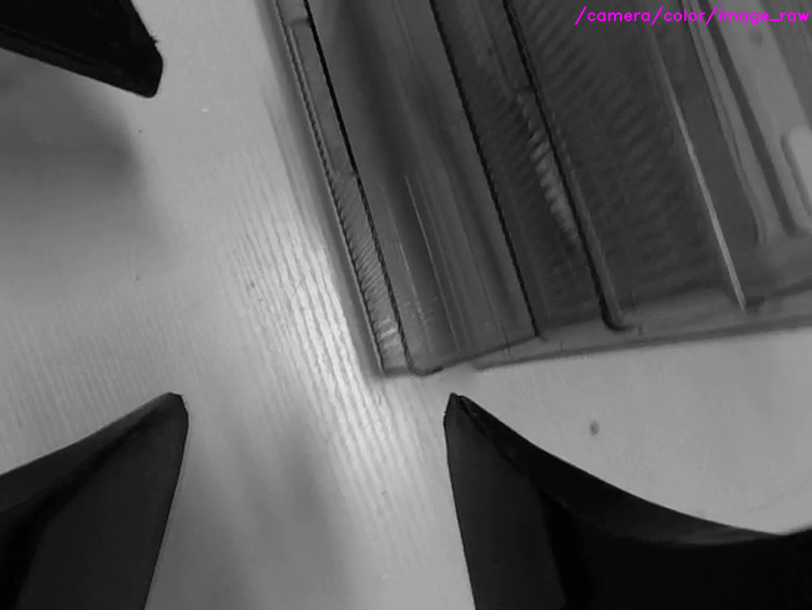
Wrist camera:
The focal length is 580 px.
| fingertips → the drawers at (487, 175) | 5.3 inches. |
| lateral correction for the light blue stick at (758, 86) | 5.5 inches to the right. |
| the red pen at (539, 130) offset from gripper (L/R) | 2.8 inches to the right. |
